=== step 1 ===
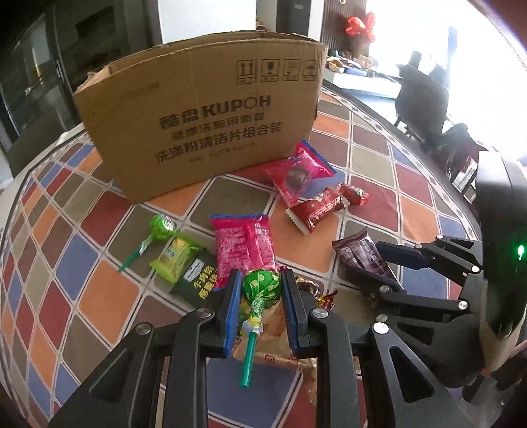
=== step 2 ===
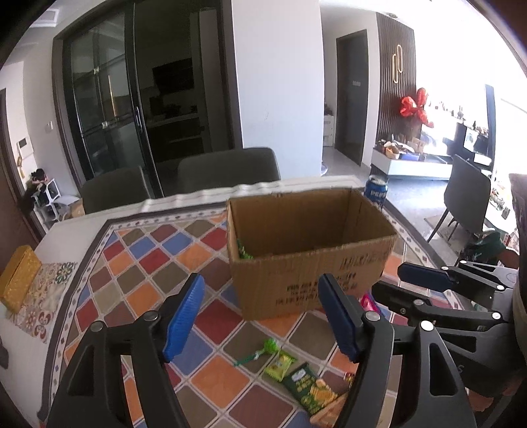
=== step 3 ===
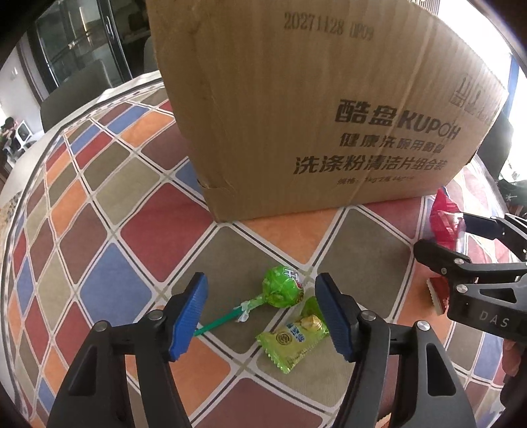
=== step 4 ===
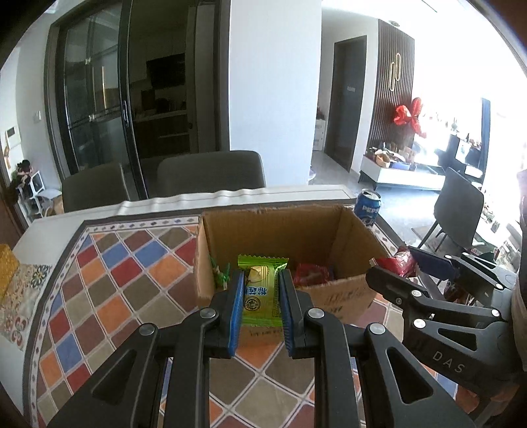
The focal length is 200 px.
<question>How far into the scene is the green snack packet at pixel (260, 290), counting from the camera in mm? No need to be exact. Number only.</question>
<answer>107</answer>
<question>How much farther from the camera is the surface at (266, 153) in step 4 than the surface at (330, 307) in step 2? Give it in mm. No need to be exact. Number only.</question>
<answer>1238</answer>
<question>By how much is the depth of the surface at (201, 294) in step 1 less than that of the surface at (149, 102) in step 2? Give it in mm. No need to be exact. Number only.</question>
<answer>2389</answer>
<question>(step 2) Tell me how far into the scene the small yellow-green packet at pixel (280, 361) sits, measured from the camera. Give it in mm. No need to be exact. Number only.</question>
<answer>234</answer>
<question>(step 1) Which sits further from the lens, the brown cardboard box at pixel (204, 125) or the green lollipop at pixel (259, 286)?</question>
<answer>brown cardboard box</answer>
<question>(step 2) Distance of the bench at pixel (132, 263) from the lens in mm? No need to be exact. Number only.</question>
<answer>411</answer>
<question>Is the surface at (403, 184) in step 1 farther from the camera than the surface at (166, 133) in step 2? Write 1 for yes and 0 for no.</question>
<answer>0</answer>
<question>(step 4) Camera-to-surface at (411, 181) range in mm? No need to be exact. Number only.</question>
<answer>2061</answer>
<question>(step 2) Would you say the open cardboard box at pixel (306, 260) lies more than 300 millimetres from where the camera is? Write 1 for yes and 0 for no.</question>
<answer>0</answer>
